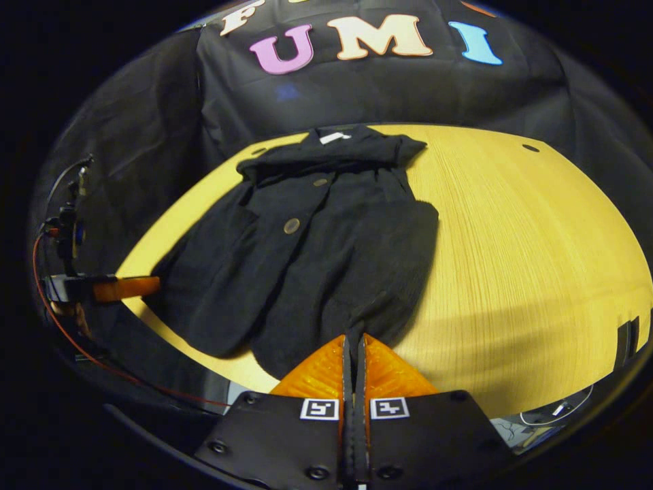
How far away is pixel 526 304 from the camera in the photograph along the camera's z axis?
0.418 feet

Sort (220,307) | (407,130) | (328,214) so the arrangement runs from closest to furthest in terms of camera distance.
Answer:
(220,307)
(328,214)
(407,130)

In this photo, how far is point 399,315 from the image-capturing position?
15.5 centimetres

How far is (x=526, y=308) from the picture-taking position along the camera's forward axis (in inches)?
4.90

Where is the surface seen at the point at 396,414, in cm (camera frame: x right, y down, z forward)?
(2.2, 6.5, 5.2)

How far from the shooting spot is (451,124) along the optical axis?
0.655 m

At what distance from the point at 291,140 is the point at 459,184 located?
567 mm

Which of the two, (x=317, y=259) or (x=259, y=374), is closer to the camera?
(x=259, y=374)

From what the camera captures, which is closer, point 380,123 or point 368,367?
point 368,367

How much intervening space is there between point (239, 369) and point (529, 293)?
0.890ft

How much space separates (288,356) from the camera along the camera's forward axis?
151 mm

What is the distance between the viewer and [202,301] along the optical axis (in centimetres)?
20.6

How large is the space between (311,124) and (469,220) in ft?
2.862

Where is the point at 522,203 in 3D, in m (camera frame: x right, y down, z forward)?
(0.265, -0.076, 0.217)

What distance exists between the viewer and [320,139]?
21.23 inches

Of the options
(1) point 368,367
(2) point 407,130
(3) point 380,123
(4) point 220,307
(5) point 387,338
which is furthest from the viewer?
(3) point 380,123

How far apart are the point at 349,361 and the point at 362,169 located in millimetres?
322

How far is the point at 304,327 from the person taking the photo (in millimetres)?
164

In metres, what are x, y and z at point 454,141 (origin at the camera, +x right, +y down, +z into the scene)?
(0.291, -0.291, 0.416)

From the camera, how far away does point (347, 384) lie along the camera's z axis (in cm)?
8.4

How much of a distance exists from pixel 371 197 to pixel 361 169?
94 millimetres

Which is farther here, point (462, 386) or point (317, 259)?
point (317, 259)

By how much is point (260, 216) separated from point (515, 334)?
337mm
